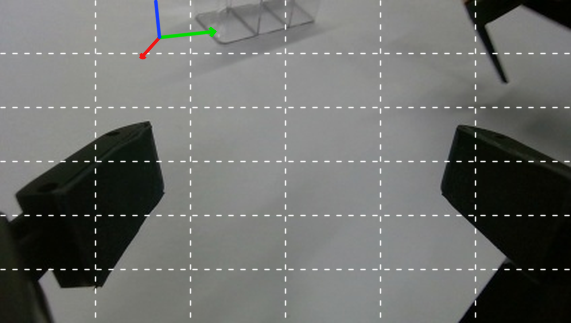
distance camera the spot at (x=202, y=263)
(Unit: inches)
It's 6.5 in away.
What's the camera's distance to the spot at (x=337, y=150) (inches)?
9.1 in or so.
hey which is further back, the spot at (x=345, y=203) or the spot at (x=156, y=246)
The spot at (x=345, y=203) is further.
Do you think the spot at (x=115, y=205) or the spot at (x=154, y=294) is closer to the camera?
The spot at (x=115, y=205) is closest.
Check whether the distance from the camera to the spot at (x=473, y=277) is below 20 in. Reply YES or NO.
YES
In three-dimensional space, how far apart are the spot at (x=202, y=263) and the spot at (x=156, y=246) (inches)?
Around 1.1 in.
